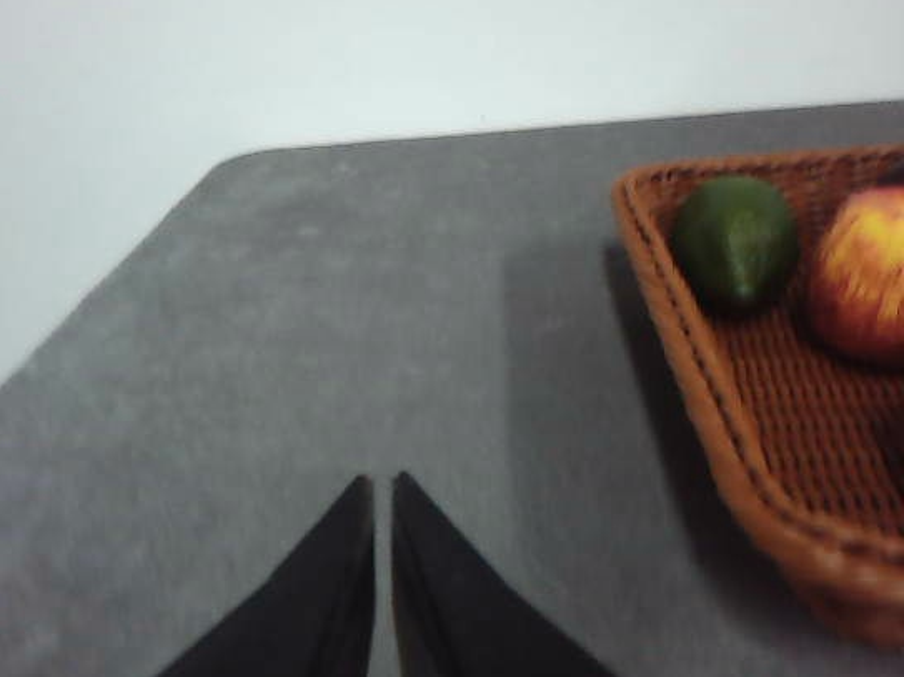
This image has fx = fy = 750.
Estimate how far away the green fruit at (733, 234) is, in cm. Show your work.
Real span ≈ 7.0 cm
Opposite edges: (706, 179), (768, 303)
Span in the image = sqrt((768 - 706)^2 + (303 - 179)^2) = 139 px
Distance = focal length * real span / span in the image = 750 * 7.0 / 139 = 37.8 cm
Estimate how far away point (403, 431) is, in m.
0.340
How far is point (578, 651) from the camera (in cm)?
7.5
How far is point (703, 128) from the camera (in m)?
0.660
